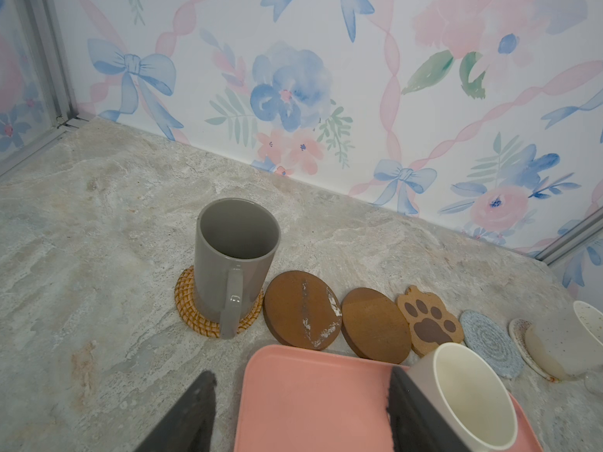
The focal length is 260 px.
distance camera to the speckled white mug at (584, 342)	0.376 m
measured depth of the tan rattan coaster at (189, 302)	0.304 m
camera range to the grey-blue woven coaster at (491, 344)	0.427 m
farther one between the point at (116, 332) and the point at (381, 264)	The point at (381, 264)
